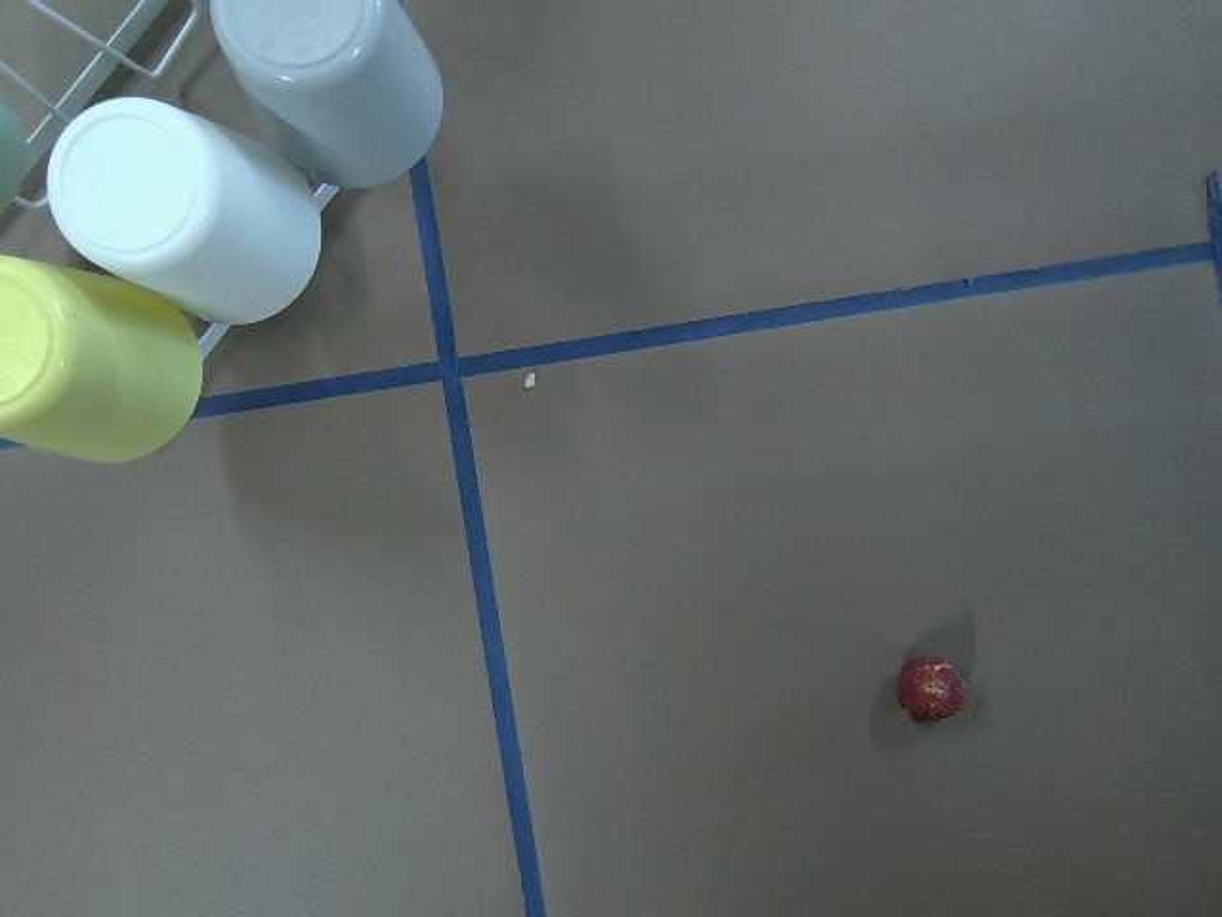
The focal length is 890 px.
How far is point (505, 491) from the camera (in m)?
0.441
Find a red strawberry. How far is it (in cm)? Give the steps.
Location: (930, 688)
Edge pixels: (898, 688), (965, 688)
Size in pixels = 965 − 898 = 67 px
Actual size ≈ 3.0 cm
Distance = focal length × actual size / size in pixels = 890 × 3.0 / 67 = 39.9 cm
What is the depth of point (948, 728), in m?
0.443
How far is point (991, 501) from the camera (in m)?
0.446
